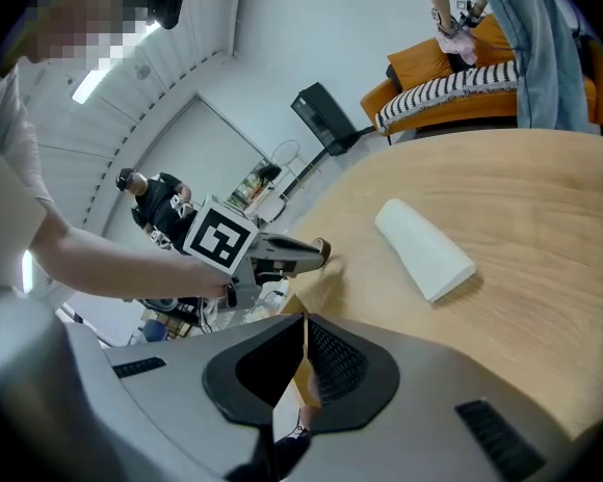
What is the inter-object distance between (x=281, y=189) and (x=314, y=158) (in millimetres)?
864

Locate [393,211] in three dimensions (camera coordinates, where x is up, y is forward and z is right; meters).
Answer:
(0.046, 0.221, 0.143)

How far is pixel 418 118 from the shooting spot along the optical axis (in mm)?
769

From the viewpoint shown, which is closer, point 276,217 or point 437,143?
point 437,143

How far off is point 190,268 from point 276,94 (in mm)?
3228

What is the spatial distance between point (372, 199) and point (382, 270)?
0.574 ft

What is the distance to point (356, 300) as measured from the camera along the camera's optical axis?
0.21 m

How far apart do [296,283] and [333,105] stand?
2.46m

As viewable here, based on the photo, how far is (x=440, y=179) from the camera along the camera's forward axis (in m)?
0.21

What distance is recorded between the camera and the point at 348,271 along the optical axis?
10.03 inches

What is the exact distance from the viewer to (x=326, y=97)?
167.4 centimetres

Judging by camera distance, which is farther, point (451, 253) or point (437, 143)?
point (437, 143)

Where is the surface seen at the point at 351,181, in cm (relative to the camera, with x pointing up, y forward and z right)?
(17.7, 43.4, 14.9)

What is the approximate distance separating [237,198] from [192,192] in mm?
813

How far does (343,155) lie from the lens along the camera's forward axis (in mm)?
2052

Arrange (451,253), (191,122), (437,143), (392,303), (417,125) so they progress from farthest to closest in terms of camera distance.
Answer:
(191,122) > (417,125) > (437,143) > (392,303) > (451,253)

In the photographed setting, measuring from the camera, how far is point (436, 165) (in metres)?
0.23

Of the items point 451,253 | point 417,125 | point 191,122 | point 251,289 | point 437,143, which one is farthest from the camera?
point 191,122

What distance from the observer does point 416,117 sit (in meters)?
0.77

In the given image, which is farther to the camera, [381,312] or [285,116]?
[285,116]

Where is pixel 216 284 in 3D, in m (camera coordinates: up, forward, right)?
(-0.062, 0.206, -0.121)

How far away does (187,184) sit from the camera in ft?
7.62

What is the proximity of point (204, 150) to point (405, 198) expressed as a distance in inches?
123.15
